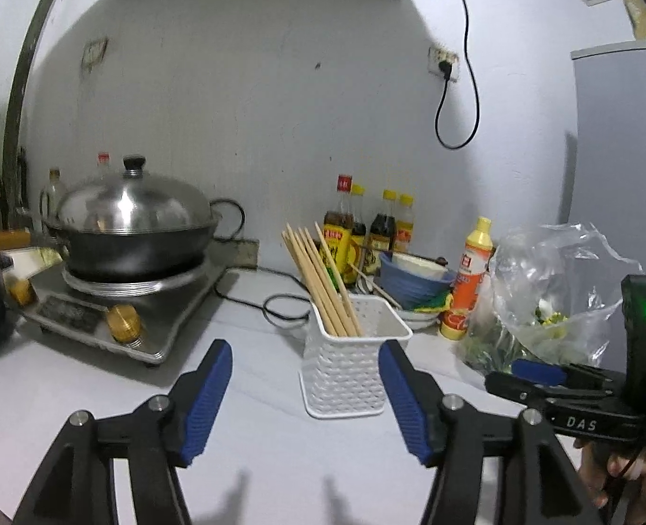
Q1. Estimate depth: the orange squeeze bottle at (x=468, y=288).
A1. 486 millimeters

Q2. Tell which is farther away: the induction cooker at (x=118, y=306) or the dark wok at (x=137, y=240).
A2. the dark wok

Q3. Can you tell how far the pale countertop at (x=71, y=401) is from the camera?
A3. 215 millimeters

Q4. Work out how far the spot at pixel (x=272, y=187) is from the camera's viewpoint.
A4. 687 millimeters

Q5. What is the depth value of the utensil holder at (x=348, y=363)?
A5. 277 millimeters

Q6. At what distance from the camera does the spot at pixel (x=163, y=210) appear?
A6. 370 millimeters

